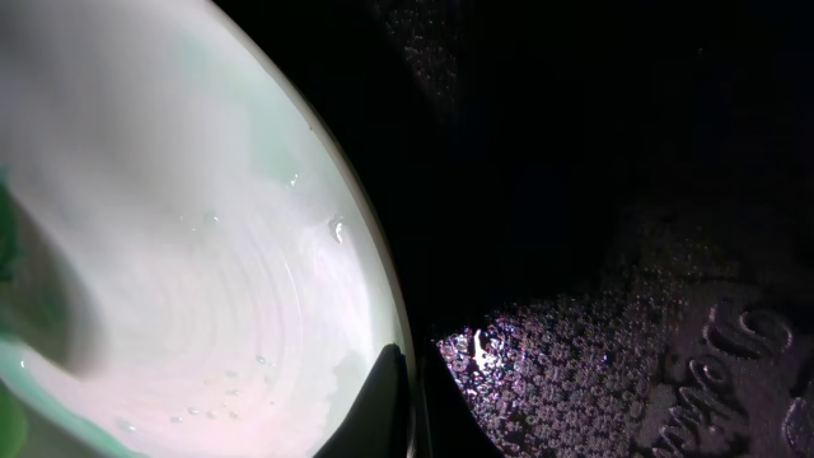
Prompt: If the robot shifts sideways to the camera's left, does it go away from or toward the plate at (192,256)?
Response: toward

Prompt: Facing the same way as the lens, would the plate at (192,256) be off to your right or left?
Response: left

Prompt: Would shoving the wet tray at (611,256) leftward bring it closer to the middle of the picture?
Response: yes

